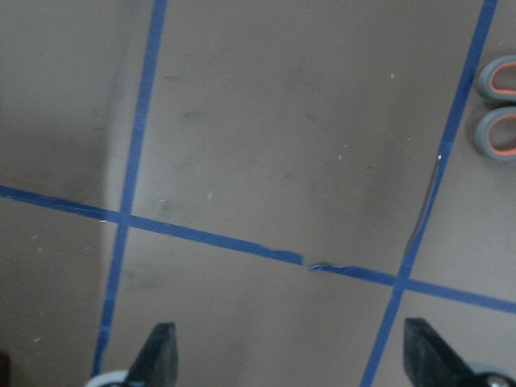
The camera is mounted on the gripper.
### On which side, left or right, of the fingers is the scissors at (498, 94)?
Right

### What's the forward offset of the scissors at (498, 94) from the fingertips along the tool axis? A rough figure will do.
5 inches

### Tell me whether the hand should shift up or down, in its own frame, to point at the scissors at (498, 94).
Up

